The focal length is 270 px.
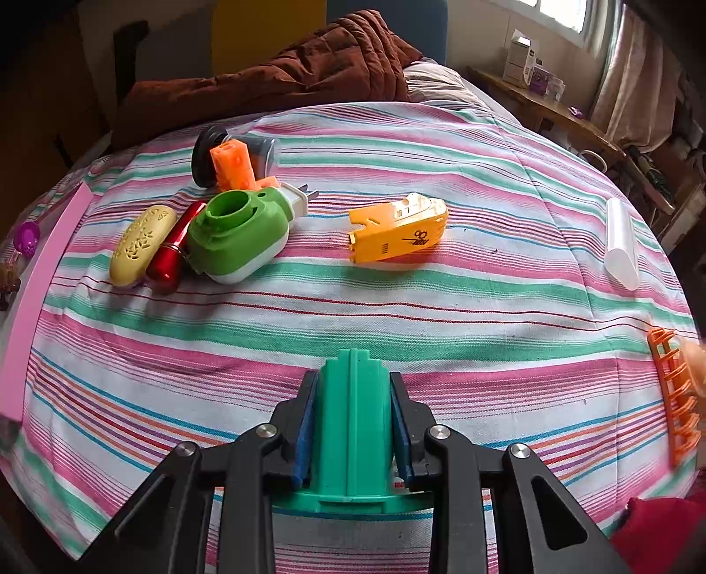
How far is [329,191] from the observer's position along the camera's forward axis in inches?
7.92

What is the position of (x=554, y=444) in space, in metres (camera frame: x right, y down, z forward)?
(0.109, 0.073, 0.102)

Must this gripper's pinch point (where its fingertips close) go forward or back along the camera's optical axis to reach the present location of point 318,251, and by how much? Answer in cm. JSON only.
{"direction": "forward", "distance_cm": 3.9}

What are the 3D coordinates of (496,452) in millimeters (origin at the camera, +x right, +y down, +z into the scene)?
(49, 48, 72)

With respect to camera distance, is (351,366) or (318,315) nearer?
(351,366)

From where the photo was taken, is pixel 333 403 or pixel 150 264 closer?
pixel 333 403

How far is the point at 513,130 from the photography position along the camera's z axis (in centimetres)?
30.8

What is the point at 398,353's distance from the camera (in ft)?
0.439

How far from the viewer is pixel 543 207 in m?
0.209

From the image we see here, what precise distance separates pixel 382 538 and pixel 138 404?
0.462 ft

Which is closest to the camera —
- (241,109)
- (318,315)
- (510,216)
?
(318,315)

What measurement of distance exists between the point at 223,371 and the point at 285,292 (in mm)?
56

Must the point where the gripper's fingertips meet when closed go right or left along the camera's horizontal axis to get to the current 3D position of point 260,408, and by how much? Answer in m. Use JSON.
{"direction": "left", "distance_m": 0.044}

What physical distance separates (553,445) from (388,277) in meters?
0.138

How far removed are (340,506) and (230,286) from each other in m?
0.131

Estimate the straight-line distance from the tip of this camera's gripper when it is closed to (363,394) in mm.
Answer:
32

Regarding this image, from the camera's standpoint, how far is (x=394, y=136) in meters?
0.255

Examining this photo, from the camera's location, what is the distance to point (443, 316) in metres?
0.146

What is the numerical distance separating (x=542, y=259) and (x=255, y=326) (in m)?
0.211

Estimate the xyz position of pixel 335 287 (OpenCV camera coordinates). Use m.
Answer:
(-0.009, -0.012, 0.154)

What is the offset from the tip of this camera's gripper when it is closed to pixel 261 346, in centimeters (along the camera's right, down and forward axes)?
(-4.7, -1.7, 0.4)

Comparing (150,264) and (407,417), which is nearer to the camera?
(407,417)

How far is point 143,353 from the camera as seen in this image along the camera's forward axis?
12.5 centimetres

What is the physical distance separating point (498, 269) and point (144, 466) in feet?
0.810

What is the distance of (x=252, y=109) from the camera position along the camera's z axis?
0.950 feet

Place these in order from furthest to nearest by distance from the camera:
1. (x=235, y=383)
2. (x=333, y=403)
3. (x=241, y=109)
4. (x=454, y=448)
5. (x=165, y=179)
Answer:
(x=241, y=109) → (x=165, y=179) → (x=235, y=383) → (x=333, y=403) → (x=454, y=448)

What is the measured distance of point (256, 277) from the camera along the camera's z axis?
0.509ft
